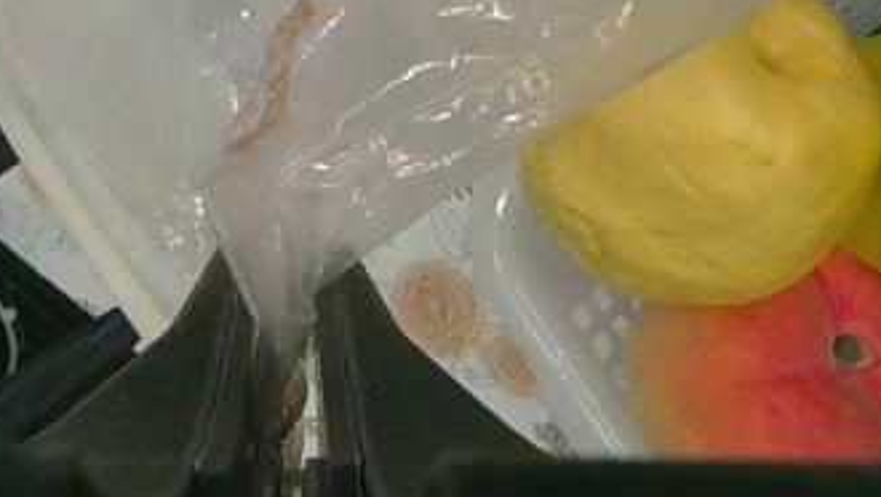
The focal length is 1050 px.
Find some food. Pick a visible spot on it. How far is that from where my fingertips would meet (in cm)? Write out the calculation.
Where the fingertips would meet: at (292, 270), depth ≈ 14.9 cm
Food: at (719, 175), depth ≈ 20.0 cm
Forward = object depth - fingertip depth = 20.0 - 14.9 = 5.1 cm
Right of the fingertips ≈ 8.1 cm
Down from the fingertips ≈ -1.1 cm
Straight-line distance = sqrt(forward^2 + right^2 + down^2) = sqrt(5.1^2 + 8.1^2 + (-1.1)^2) = 9.6 cm
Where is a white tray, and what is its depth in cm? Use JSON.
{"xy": [564, 321], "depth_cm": 30.0}
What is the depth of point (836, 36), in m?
0.211
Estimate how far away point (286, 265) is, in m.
0.127
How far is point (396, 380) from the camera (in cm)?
9.3
